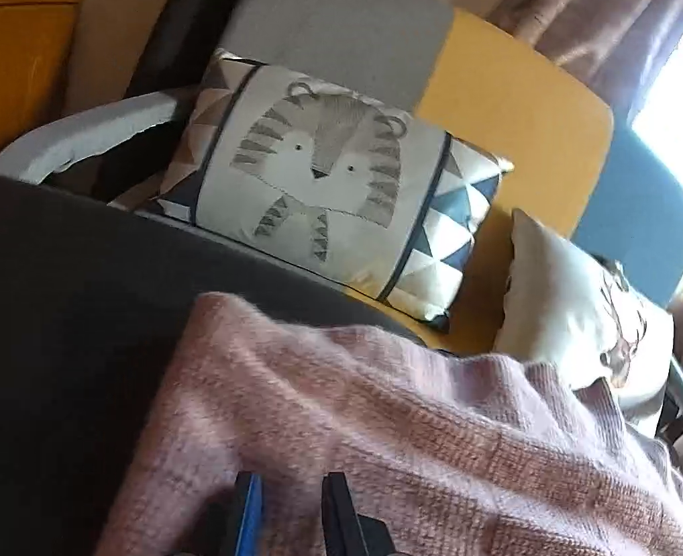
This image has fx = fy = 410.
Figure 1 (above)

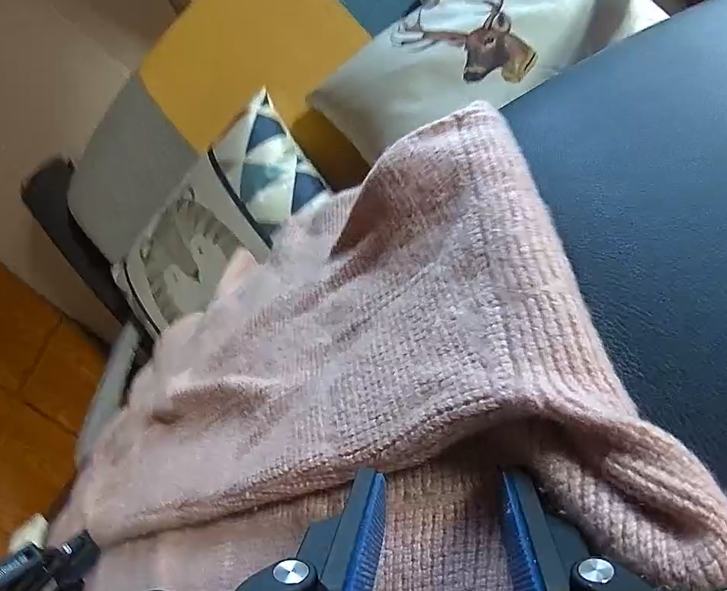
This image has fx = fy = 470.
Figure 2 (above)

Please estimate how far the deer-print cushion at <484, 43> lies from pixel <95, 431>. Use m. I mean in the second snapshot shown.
0.887m.
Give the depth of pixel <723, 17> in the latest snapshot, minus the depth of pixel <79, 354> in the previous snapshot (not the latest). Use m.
0.051m.
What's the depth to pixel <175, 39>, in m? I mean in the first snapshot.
0.636m.
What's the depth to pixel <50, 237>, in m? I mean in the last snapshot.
1.041m.
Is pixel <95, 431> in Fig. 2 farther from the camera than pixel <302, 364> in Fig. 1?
Yes.
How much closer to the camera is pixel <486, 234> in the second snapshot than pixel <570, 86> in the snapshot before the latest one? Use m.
0.554m.
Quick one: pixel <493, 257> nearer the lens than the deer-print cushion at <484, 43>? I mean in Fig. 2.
Yes.
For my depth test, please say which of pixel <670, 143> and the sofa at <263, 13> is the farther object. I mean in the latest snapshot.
The sofa at <263, 13>.
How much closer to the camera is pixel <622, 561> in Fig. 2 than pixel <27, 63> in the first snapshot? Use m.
0.656m.
